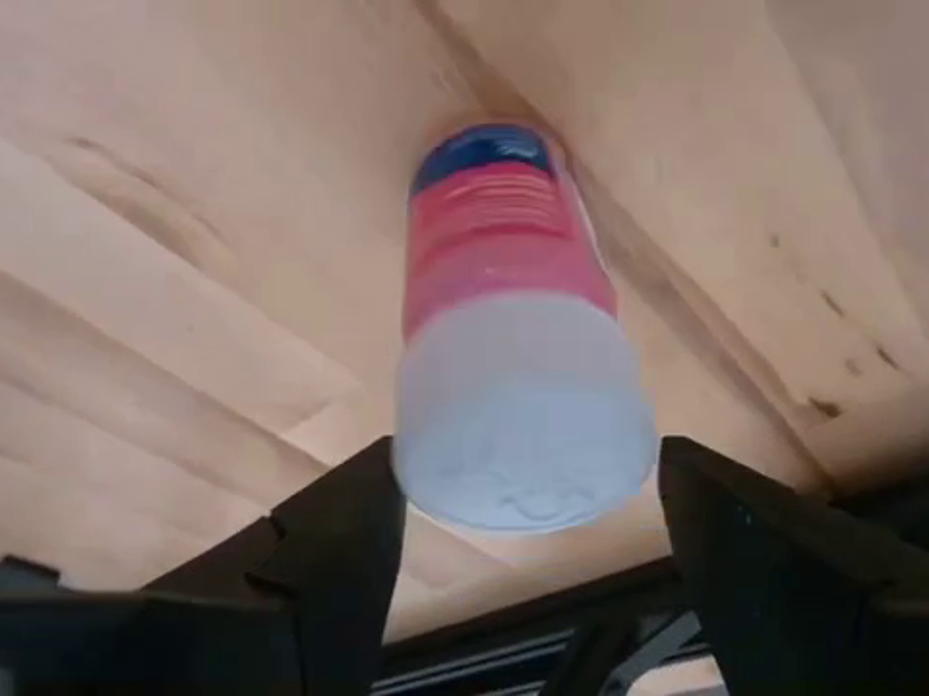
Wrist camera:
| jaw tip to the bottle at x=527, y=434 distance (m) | 0.026 |
